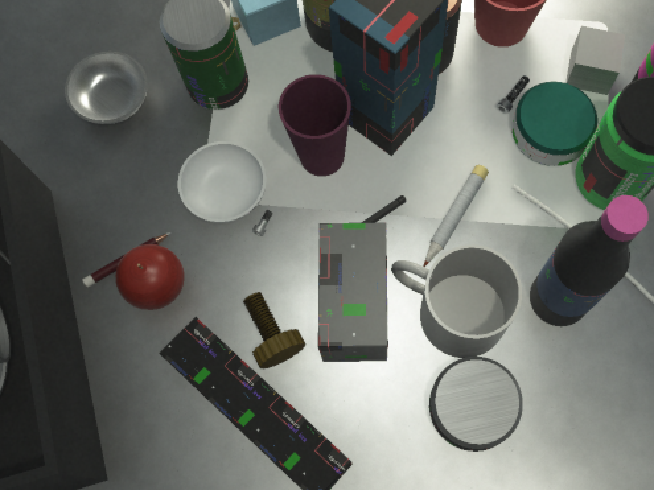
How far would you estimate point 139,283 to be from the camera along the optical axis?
2.484 ft

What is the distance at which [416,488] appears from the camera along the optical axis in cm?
73.5

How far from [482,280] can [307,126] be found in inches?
9.36

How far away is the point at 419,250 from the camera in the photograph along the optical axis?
810 millimetres

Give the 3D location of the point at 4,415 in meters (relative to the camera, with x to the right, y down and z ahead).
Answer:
(-0.299, 0.160, 0.779)

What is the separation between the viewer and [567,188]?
822 millimetres

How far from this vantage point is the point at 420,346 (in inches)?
30.63

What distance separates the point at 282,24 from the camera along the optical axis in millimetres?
883

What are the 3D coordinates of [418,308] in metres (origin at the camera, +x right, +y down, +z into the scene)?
(0.091, 0.063, 0.791)

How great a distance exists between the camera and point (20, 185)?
0.761 meters

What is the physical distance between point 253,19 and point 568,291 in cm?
43.4

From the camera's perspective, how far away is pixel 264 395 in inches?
28.93

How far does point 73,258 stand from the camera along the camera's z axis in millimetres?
829

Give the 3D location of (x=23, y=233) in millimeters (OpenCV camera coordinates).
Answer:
(-263, -10, 729)
